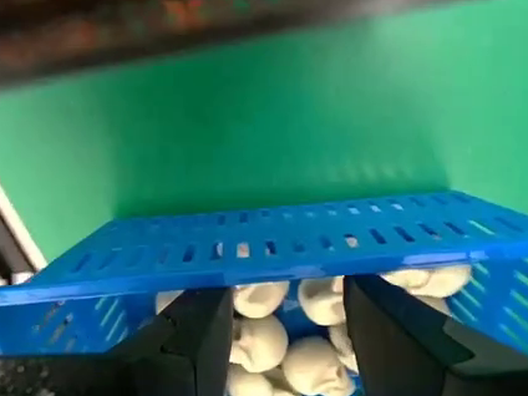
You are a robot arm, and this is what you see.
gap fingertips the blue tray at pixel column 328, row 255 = 18 millimeters.
